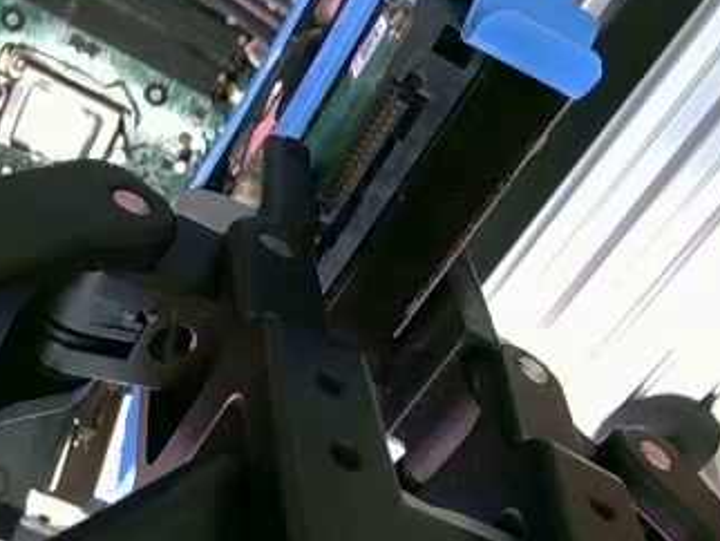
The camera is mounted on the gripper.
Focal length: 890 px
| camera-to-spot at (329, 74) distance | 157 mm. |
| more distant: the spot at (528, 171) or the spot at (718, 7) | The spot at (718, 7). |
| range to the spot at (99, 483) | 430 mm. |
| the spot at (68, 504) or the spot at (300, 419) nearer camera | The spot at (300, 419). |
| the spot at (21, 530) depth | 375 mm. |
